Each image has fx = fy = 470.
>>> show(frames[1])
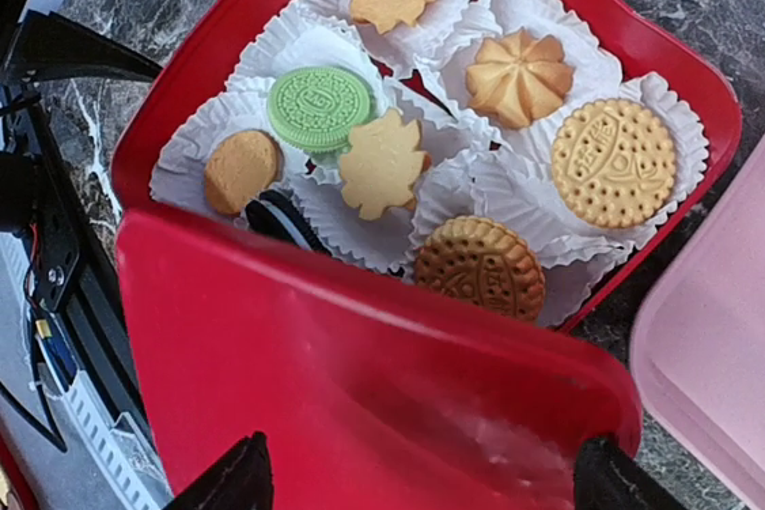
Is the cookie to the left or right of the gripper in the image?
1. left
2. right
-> 2
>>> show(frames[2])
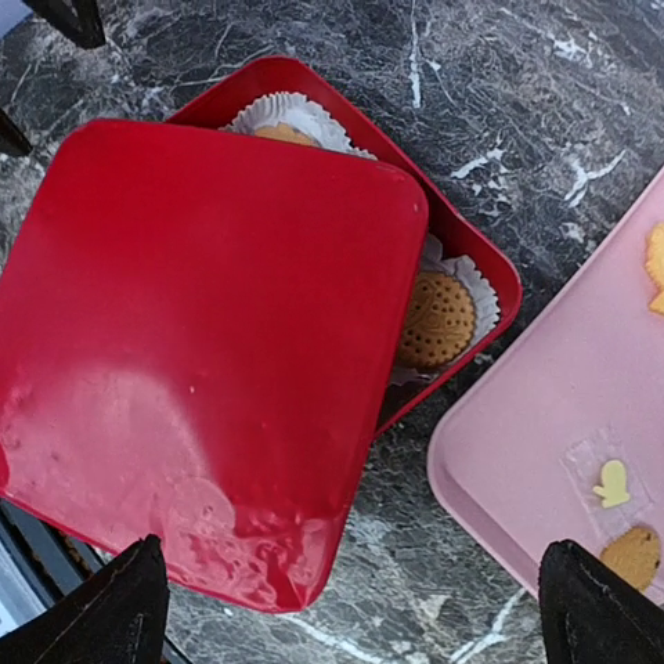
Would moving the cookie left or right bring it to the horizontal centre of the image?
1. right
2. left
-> 2
